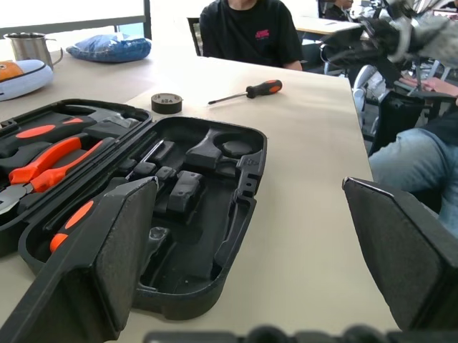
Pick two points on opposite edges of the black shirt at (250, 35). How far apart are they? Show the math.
True size: about 36.3 cm
Edge pixels: (201, 35), (297, 35)
Size in the image = 297 - 201 = 96 px
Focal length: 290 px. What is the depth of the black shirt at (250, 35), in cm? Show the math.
Depth = focal length * true size / size in the image = 290 * 36.3 / 96 = 109.7 cm
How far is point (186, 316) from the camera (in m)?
0.167
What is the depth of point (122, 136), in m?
0.310
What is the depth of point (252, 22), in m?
1.005
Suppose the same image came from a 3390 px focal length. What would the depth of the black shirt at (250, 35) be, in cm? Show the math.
Depth = focal length * true size / size in the image = 3390 * 36.3 / 96 = 1281.8 cm
